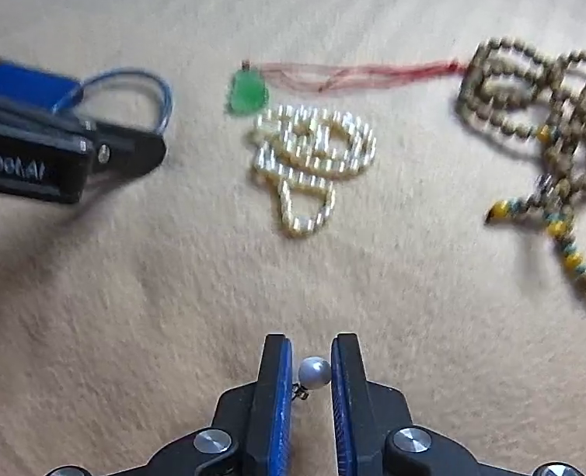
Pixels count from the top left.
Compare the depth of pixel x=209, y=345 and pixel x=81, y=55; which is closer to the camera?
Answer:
pixel x=209, y=345
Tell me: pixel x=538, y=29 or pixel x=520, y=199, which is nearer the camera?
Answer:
pixel x=520, y=199
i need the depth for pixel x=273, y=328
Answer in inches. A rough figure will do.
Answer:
about 6 in
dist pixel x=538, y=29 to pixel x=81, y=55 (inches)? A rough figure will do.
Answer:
about 10 in
